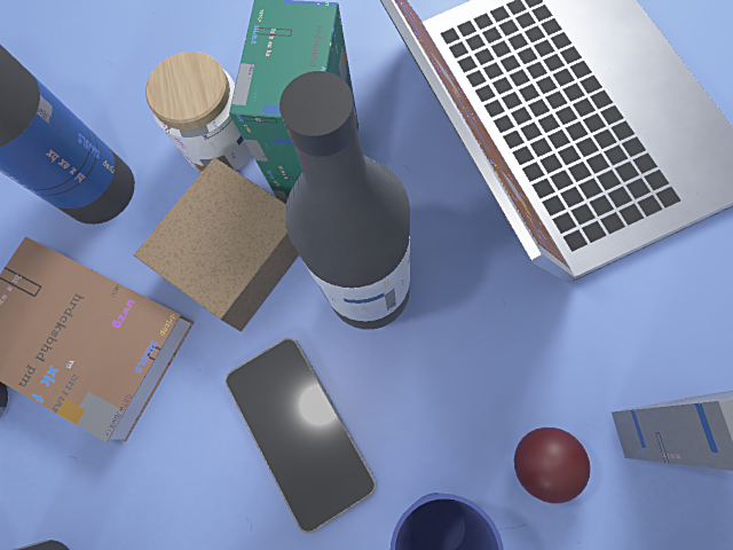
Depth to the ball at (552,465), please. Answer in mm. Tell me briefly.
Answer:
Approximately 406 mm.
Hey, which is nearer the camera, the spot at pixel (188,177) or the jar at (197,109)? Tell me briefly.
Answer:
That would be the jar at (197,109).
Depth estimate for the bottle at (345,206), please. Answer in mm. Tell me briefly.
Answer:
Approximately 282 mm.
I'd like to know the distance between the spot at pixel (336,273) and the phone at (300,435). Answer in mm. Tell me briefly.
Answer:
Estimated: 205 mm.
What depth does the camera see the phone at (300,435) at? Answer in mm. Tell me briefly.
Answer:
That's 472 mm.
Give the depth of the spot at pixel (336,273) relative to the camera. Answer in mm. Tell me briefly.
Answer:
It's about 326 mm away.
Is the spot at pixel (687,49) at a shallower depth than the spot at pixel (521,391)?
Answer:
no
